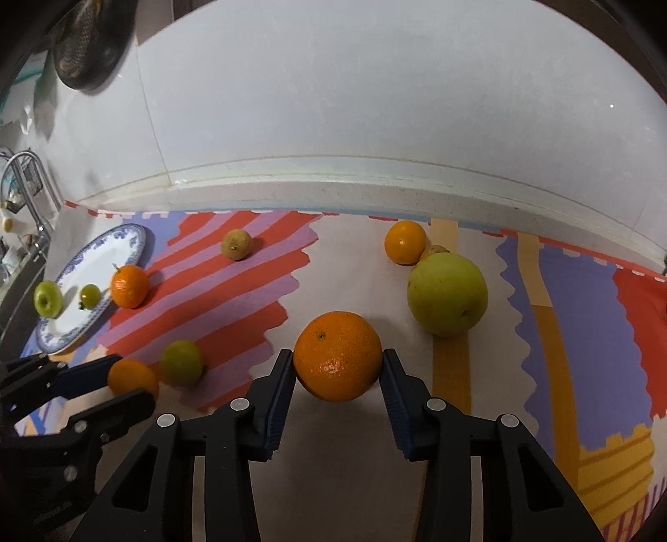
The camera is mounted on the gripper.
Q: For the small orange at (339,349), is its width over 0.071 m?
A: no
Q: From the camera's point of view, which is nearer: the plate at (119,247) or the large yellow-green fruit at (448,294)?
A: large yellow-green fruit
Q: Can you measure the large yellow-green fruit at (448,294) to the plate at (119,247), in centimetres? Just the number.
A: 37.4
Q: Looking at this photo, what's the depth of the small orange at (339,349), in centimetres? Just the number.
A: 10.2
